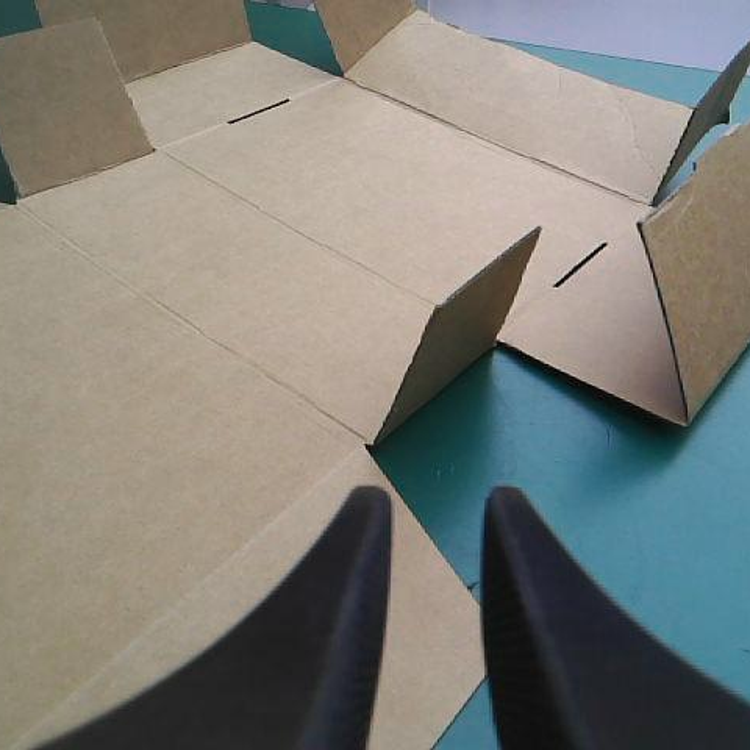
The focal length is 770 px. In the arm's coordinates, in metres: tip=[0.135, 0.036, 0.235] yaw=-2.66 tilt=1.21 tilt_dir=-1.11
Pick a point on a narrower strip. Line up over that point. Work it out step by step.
Narrower strip: at (733, 250)
Spot straight below the gripper: below the picture
Gap right in the picture ≈ 0.156 m
Gap up in the picture ≈ 0.249 m
Picture right, in the arm's axes = (cos(yaw), sin(yaw)) = (cos(-2.66), sin(-2.66)) = (-0.886, -0.463)
Picture up, in the arm's axes = (-sin(yaw), cos(yaw)) = (0.463, -0.886)
Move = gap right × picture right + gap up × picture up = 0.156 × (-0.886, -0.463) + 0.249 × (0.463, -0.886) = (-0.023, -0.293) m
Target = tip + move = (0.135, 0.036) + (-0.023, -0.293) = (0.112, -0.257) m
Length of the move = √((-0.023)² + (-0.293)²) = 0.294 m
Lined up before the move (within 0.02 m)? 0.294 ≥ 0.02, so no
